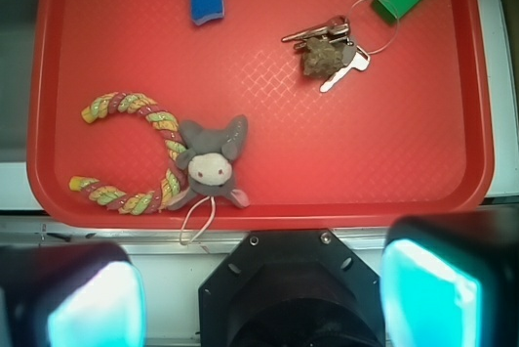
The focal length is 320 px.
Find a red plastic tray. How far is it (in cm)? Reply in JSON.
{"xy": [392, 144], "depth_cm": 29.4}
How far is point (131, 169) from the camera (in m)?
0.282
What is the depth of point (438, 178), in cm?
29.3
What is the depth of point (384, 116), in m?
0.296
